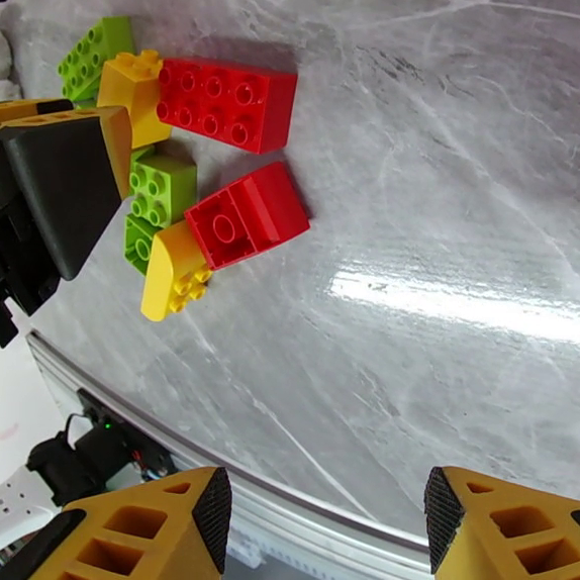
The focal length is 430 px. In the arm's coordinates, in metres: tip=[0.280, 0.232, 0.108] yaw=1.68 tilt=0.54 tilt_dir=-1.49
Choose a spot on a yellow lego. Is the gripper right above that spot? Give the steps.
Yellow lego: pixel (129, 84)
Going straight down, the gripper lands at: (458, 303)
Gap right in the image ≈ -0.142 m
Gap up in the image ≈ 0.089 m
Image right, in the arm's axes = (cos(yaw), sin(yaw)) = (cos(1.68), sin(1.68)) = (-0.109, 0.994)
Image up, in the arm's axes = (-sin(yaw), cos(yaw)) = (-0.994, -0.109)
Move = gap right * image right + gap up * image up = -0.142 * (-0.109, 0.994) + 0.089 * (-0.994, -0.109) = (-0.073, -0.151) m
New position = tip + move = (0.280, 0.232) + (-0.073, -0.151) = (0.207, 0.081) m
Distance to move = sqrt((-0.073)^2 + (-0.151)^2) = 0.168 m
Lined up (within 0.02 m)? 0.168 >= 0.02, so no
